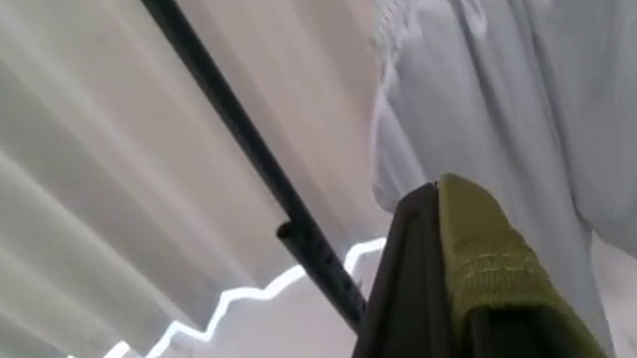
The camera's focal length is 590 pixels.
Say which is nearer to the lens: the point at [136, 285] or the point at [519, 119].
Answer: The point at [519, 119], it seems.
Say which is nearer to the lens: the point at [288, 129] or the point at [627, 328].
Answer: The point at [627, 328], it seems.
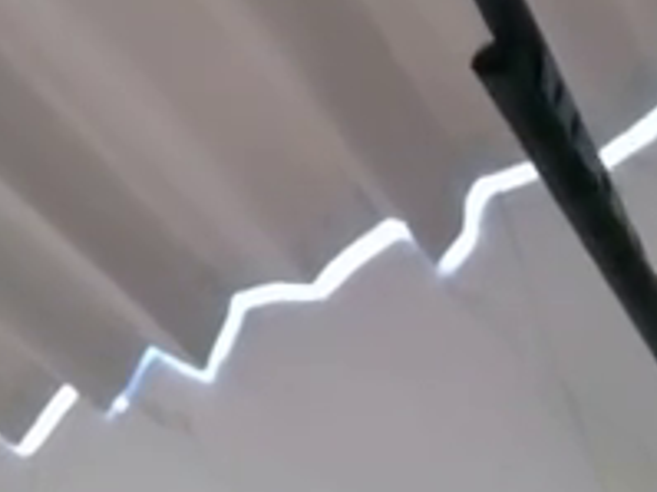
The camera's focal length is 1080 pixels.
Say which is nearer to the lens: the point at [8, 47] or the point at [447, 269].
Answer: The point at [8, 47], it seems.
